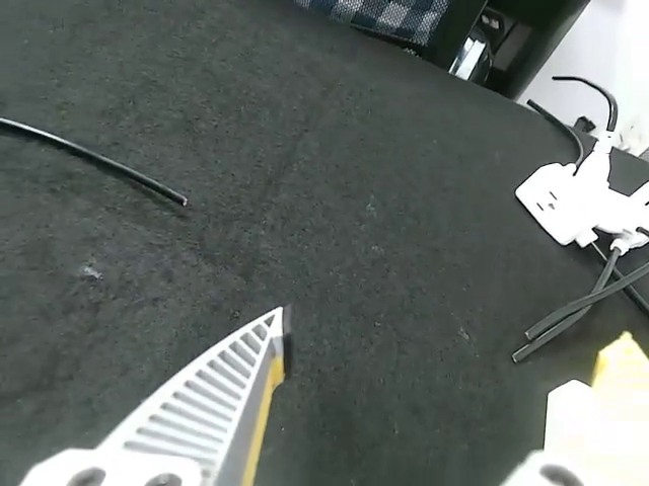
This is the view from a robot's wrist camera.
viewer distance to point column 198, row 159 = 10.1 in
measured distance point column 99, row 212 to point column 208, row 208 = 2.0 in
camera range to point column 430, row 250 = 10.4 in
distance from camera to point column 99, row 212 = 8.6 in
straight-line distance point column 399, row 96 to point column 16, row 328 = 11.3 in
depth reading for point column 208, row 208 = 9.4 in
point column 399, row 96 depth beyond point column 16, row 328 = 6.8 in
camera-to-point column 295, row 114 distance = 12.0 in
